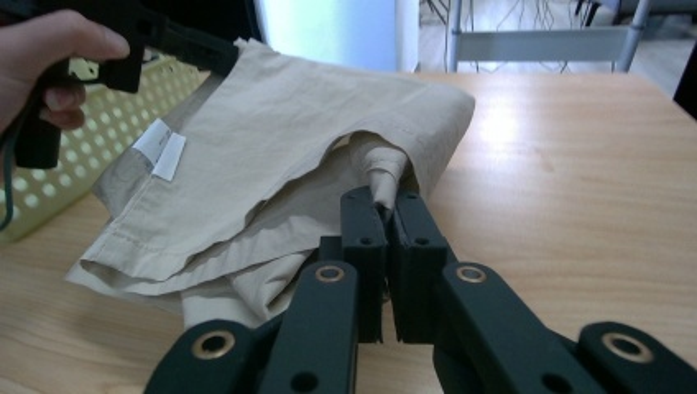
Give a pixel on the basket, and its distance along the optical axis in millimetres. (x=99, y=140), 329 millimetres
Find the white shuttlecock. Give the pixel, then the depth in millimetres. I don't see any white shuttlecock in this image.
